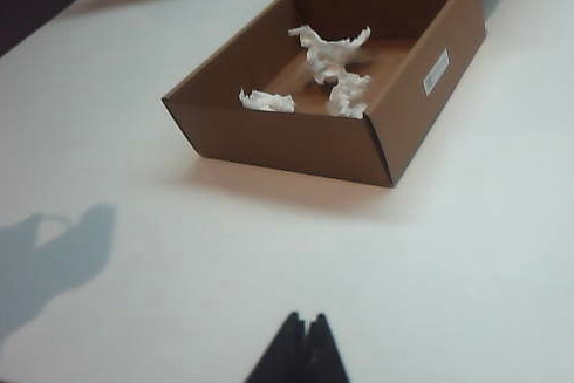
the paper box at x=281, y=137 ahead of fingertips along the gripper's pointing direction - 25.9 centimetres.
gripper lateral delta to the paper box - Left 5.1 centimetres.
